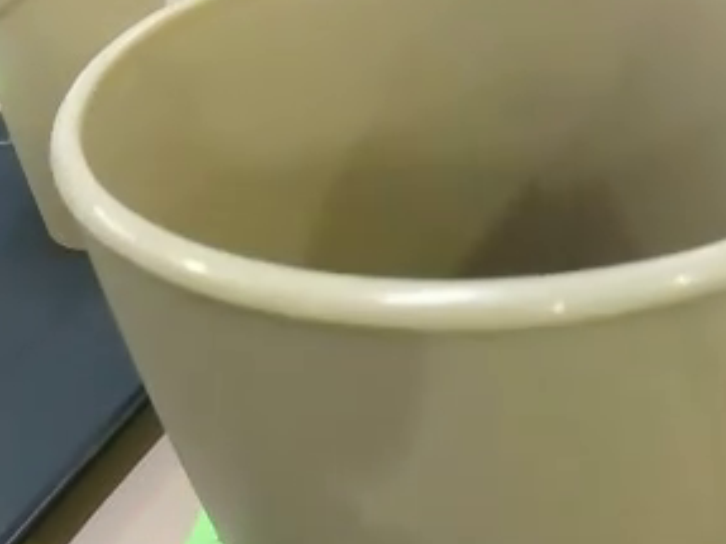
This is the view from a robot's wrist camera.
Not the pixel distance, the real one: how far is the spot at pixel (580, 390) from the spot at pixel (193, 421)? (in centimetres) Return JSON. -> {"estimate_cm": 3.4}
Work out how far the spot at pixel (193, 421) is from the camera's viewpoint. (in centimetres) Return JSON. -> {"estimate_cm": 8.0}
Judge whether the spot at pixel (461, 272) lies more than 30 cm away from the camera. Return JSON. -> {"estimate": false}
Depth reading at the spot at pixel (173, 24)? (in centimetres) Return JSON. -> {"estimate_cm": 9.9}
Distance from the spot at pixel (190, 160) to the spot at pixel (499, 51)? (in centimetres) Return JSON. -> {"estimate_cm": 4.3}
